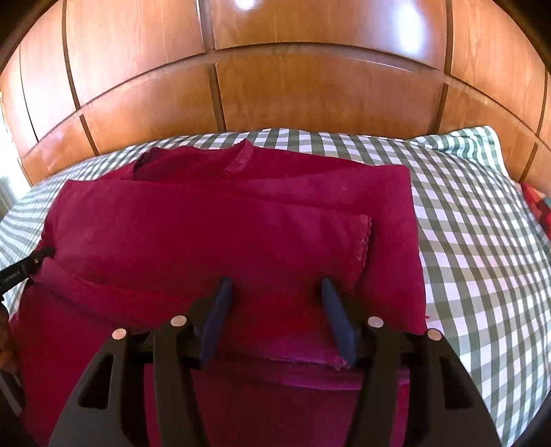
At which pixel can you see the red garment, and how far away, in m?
(224, 224), 0.146 m
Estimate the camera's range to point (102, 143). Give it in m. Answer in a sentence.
I'd say 0.403 m.
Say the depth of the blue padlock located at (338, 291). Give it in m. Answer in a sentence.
This image doesn't seem to have a blue padlock in it.
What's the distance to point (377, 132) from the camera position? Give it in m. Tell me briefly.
Depth: 0.343 m.
